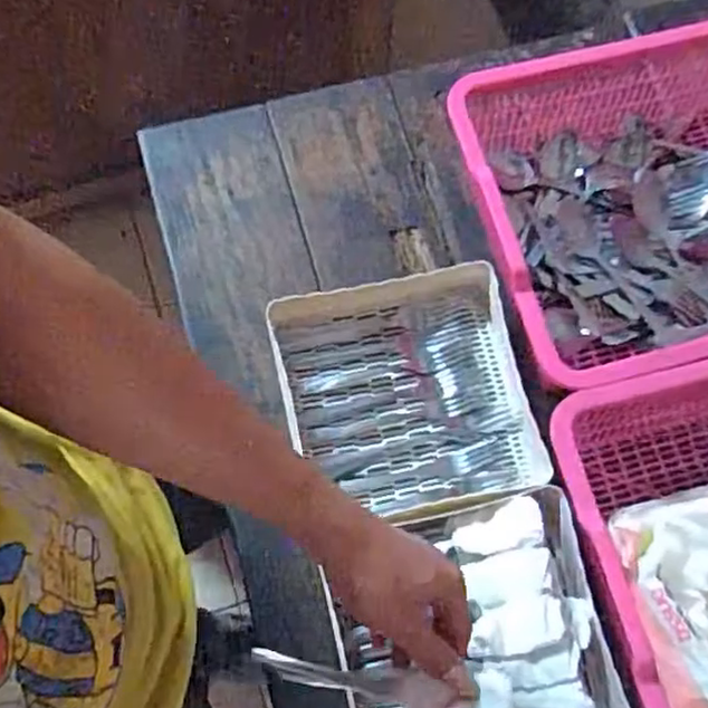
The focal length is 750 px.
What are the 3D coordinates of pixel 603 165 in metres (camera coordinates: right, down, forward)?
(0.251, -0.186, 0.765)

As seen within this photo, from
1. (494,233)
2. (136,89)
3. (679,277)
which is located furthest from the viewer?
(136,89)

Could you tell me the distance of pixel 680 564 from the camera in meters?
0.527

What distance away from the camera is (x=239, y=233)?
2.509 feet

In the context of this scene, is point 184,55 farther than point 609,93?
Yes

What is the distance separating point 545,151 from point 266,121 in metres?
0.286

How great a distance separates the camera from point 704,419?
66.0 cm

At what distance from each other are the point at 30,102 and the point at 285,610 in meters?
0.829

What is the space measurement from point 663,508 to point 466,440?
0.199 m

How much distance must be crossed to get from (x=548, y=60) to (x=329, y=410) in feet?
1.232

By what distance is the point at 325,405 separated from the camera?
0.693 m

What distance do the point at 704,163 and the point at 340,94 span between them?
15.07 inches

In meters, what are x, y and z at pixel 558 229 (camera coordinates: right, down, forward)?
(0.201, -0.120, 0.742)

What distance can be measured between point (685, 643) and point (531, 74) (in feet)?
1.678

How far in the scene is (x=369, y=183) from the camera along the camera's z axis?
0.787 metres

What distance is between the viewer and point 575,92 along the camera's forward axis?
2.501 ft

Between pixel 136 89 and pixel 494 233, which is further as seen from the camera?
pixel 136 89

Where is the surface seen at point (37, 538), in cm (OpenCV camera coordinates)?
(-13.9, 8.2, 32.4)

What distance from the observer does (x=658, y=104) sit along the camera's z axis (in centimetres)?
79.7

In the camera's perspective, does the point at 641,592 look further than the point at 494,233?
No

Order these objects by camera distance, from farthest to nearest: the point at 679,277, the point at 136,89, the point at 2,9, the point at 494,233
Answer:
the point at 136,89 > the point at 2,9 > the point at 679,277 > the point at 494,233

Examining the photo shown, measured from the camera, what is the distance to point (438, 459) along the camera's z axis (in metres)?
0.678

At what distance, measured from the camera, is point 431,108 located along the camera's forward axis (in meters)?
0.817
